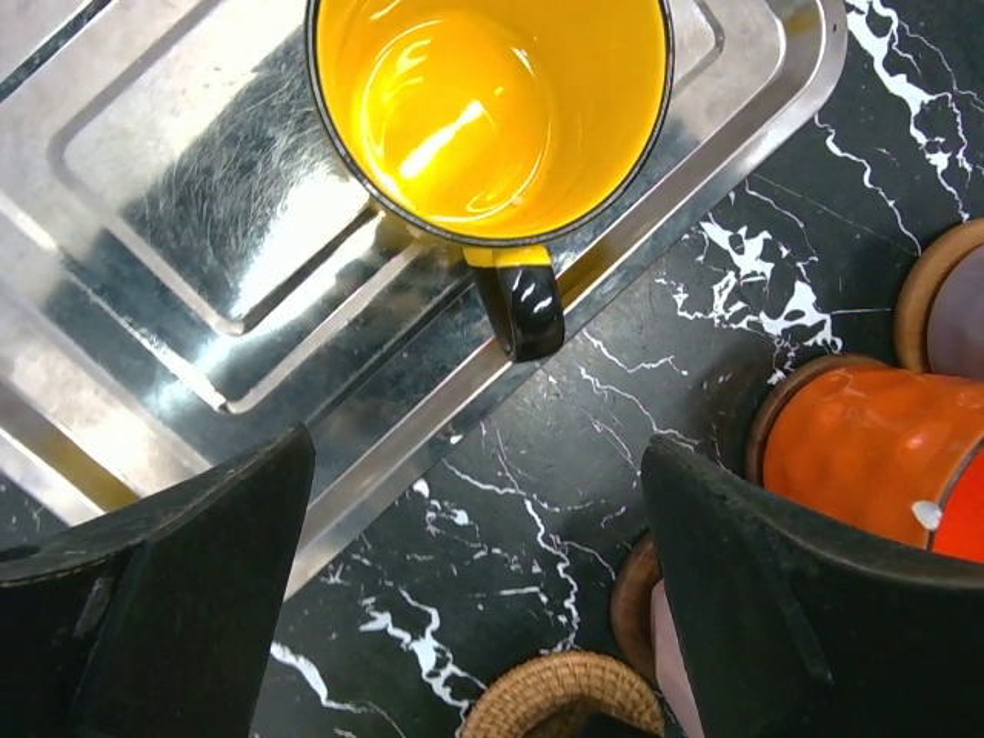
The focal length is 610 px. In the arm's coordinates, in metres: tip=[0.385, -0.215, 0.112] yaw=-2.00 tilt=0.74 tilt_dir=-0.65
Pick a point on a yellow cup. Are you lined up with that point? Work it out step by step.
Yellow cup: at (497, 119)
Spot straight below the gripper: (430, 385)
Offset right in the image ≈ 0.024 m
Offset up in the image ≈ 0.100 m
Image right, in the arm's axes = (cos(yaw), sin(yaw)) = (cos(-2.00), sin(-2.00)) = (-0.416, -0.909)
Image up, in the arm's axes = (-sin(yaw), cos(yaw)) = (0.909, -0.416)
Move = offset right × image right + offset up × image up = 0.024 × (-0.416, -0.909) + 0.100 × (0.909, -0.416) = (0.081, -0.063) m
New position = tip + move = (0.385, -0.215) + (0.081, -0.063) = (0.466, -0.278) m
Distance to move = √(0.081² + (-0.063)²) = 0.103 m
Lined up (within 0.02 m)? 0.103 ≥ 0.02, so no
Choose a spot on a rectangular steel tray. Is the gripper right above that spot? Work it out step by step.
Rectangular steel tray: at (212, 292)
Spot straight below the gripper: (430, 385)
Offset right in the image ≈ -0.079 m
Offset up in the image ≈ 0.036 m
Image right, in the arm's axes = (cos(yaw), sin(yaw)) = (cos(-2.00), sin(-2.00)) = (-0.416, -0.909)
Image up, in the arm's axes = (-sin(yaw), cos(yaw)) = (0.909, -0.416)
Move = offset right × image right + offset up × image up = -0.079 × (-0.416, -0.909) + 0.036 × (0.909, -0.416) = (0.066, 0.057) m
New position = tip + move = (0.385, -0.215) + (0.066, 0.057) = (0.451, -0.158) m
Distance to move = √(0.066² + 0.057²) = 0.087 m
Lined up (within 0.02 m)? 0.087 ≥ 0.02, so no
